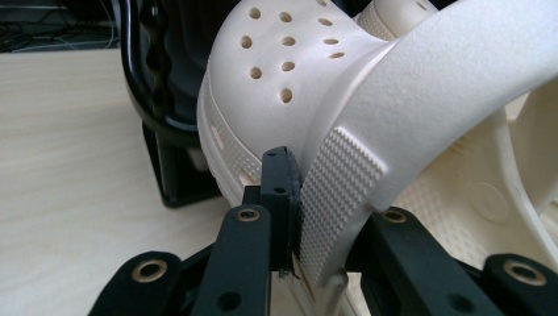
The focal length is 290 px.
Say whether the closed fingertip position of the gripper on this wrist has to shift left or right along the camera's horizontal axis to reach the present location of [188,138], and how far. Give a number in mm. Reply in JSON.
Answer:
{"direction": "left", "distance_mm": 77}

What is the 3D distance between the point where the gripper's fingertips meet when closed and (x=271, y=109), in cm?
3.1

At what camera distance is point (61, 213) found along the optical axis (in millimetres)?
256

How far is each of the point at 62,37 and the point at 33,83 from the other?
1.626 m

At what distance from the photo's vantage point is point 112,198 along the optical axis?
277 mm

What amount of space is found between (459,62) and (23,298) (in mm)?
295

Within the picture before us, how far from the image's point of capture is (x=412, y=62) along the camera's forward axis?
2.53 inches

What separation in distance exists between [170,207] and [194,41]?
0.158 metres

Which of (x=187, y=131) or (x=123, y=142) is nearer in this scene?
(x=187, y=131)

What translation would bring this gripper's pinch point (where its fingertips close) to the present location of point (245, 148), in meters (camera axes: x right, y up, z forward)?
(-0.025, 0.012, 0.016)

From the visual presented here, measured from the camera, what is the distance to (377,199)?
0.069 m

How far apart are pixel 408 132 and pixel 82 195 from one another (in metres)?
0.306

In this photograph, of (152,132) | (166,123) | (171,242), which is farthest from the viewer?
(152,132)

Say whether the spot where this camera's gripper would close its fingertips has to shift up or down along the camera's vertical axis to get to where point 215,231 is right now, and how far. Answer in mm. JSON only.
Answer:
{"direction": "down", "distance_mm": 62}

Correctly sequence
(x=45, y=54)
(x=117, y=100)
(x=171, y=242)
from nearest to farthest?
(x=171, y=242), (x=117, y=100), (x=45, y=54)

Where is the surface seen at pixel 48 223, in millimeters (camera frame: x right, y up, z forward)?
(-203, -57, 248)

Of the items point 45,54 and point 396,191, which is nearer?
point 396,191

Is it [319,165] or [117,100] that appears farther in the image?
[117,100]

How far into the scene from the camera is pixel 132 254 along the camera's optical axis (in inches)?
9.53

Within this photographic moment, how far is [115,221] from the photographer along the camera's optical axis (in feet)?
0.855

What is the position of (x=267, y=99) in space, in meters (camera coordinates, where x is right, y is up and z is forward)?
(-0.005, 0.025, 0.123)

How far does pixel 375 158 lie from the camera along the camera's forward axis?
0.219ft

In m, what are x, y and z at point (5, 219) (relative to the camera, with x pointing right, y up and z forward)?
(-0.235, -0.053, 0.244)

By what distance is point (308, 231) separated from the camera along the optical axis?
82 millimetres

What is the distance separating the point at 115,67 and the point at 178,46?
0.304 metres

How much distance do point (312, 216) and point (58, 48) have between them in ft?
6.582

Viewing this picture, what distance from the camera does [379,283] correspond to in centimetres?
7.1
